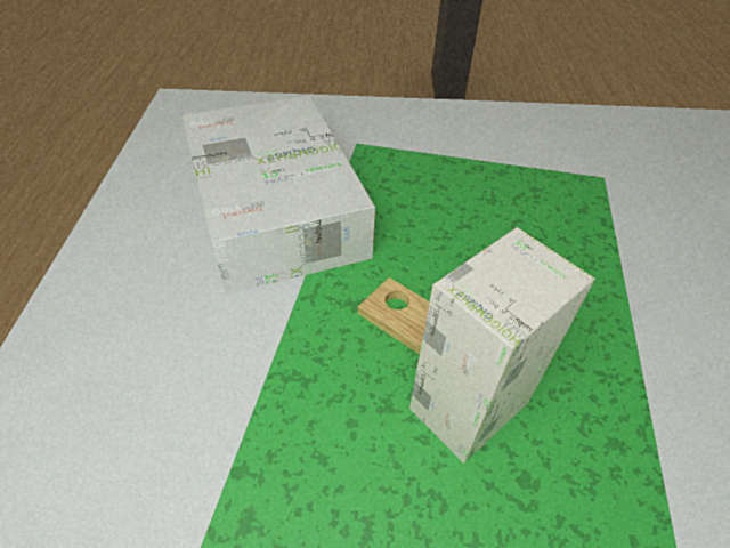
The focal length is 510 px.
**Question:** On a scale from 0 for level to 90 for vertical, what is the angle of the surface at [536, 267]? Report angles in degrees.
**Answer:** 0

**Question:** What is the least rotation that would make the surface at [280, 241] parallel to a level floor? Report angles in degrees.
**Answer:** 90

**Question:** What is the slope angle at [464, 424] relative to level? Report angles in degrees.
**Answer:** 90

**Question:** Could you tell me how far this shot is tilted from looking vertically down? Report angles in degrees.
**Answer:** 43

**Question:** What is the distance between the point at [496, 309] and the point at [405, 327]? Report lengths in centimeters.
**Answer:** 16.4

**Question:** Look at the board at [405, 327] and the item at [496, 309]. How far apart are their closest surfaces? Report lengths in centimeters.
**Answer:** 2.6

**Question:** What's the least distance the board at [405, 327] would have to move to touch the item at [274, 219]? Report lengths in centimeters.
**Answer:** 3.7

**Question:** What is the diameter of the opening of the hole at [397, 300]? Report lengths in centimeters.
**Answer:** 2.2

